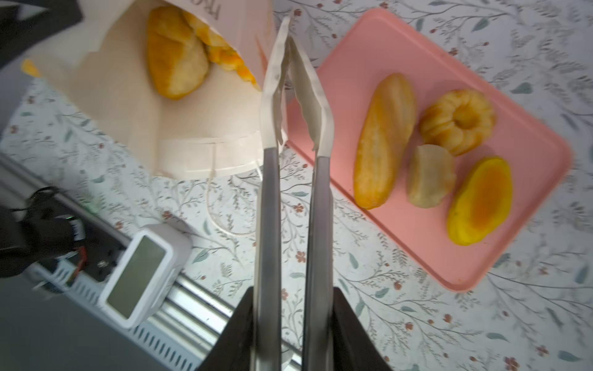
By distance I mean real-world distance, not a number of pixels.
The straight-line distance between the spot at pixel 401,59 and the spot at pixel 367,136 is 155 mm.
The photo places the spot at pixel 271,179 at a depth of 86 mm.
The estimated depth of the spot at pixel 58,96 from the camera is 412 mm.
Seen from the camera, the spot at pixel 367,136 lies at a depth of 302 mm.
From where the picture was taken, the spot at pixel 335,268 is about 332 mm away.
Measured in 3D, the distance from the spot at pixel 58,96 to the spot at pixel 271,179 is 585 mm.
